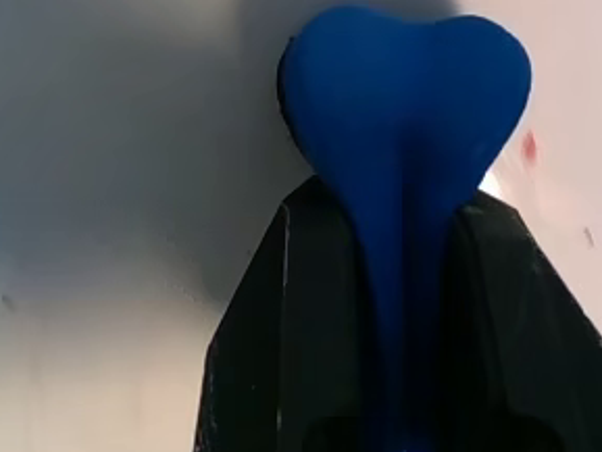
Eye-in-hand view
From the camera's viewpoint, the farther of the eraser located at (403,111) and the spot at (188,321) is the spot at (188,321).
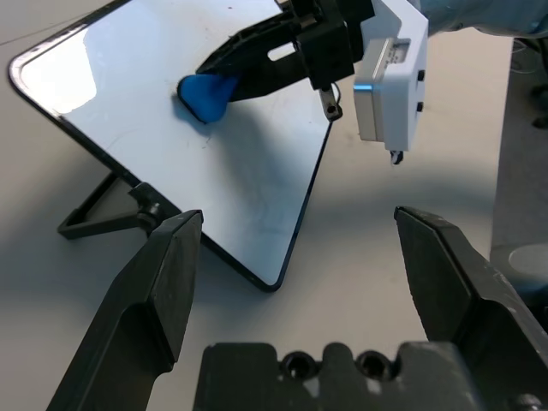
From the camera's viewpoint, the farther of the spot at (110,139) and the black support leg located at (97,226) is the black support leg located at (97,226).
